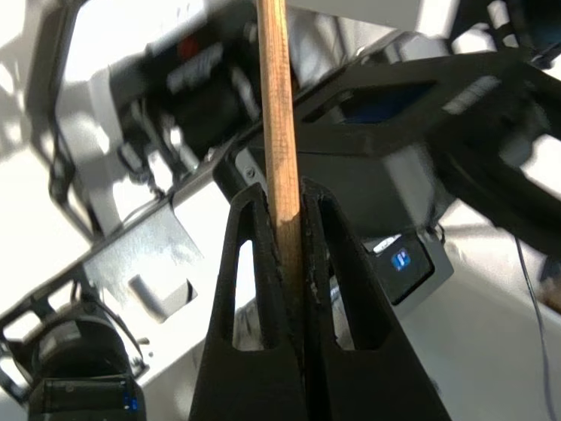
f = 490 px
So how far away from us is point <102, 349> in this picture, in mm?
Maybe 406 mm.
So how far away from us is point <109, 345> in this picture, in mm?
Maybe 415 mm.
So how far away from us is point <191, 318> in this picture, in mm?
Maybe 502 mm.
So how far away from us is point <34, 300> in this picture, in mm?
Maybe 450 mm.
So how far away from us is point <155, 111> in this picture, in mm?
Maybe 777 mm.
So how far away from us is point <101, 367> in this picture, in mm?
Maybe 395 mm.
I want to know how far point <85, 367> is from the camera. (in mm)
Somewhere near 391 mm.
